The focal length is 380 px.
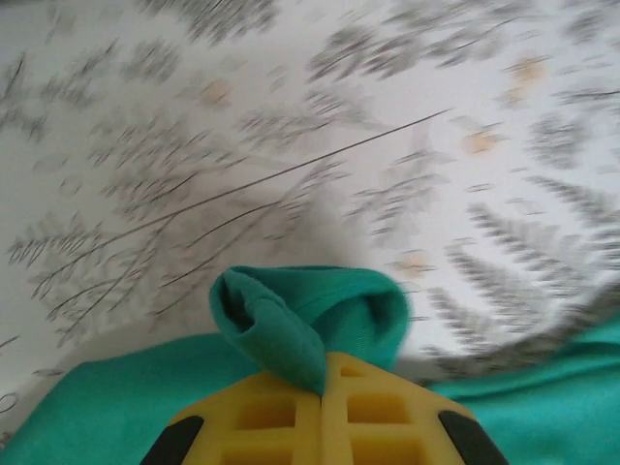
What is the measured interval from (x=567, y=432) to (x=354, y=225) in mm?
102

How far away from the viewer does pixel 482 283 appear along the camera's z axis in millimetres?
143

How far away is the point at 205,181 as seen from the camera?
0.458 feet

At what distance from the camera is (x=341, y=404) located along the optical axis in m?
0.067

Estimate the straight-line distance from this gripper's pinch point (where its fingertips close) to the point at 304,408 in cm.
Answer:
2.8

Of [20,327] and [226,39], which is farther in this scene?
[226,39]

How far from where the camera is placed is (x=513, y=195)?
0.150 metres

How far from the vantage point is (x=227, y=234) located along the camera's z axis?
137mm

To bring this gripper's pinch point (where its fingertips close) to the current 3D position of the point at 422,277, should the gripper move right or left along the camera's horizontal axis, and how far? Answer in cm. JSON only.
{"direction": "right", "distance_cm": 3.9}

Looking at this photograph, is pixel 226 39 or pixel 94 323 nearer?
pixel 94 323

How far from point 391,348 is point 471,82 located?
113 mm

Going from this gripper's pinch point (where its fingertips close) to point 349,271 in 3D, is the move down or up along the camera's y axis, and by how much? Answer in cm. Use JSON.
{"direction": "up", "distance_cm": 2.2}

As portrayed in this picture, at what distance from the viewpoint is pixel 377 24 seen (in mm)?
157

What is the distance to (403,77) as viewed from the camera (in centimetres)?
15.4

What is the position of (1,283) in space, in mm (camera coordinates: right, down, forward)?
(-106, 17, 127)

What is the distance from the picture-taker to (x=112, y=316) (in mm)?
129

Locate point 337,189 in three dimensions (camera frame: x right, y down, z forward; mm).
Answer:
(9, -17, 144)

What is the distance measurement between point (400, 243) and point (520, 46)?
10.4 centimetres

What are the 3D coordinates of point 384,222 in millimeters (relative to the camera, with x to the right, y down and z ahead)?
(27, -4, 143)

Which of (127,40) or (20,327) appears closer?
(20,327)

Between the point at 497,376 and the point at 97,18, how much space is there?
0.204 meters

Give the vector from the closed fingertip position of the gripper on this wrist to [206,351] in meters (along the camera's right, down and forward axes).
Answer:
(-0.037, 0.005, 0.031)

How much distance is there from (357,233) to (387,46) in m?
0.080

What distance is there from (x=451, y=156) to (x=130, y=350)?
0.139 metres

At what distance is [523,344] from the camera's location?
140mm
